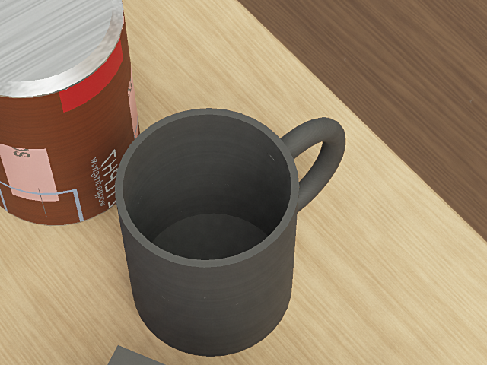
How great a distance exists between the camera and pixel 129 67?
527 millimetres

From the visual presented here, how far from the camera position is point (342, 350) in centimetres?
54.4

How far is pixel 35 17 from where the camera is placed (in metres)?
0.496

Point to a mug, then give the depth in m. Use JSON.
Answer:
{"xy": [217, 213], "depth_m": 0.573}

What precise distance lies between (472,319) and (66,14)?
214 millimetres

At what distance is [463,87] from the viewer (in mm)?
1553

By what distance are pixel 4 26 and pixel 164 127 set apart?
7.2 cm

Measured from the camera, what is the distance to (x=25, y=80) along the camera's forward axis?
1.576 feet

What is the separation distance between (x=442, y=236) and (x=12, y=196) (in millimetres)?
189

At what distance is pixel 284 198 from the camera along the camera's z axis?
516 millimetres

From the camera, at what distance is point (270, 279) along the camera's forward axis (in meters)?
0.501

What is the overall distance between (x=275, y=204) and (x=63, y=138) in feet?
0.302

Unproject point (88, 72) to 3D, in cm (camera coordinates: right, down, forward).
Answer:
(-5.8, -4.2, 48.7)

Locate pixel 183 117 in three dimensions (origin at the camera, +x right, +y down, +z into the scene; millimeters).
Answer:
(-24, -25, 503)

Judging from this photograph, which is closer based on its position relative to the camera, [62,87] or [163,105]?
[62,87]

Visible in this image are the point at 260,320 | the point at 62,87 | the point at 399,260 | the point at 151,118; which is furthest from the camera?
the point at 151,118

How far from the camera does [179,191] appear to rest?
1.803 feet

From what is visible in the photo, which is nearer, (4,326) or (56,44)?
(56,44)
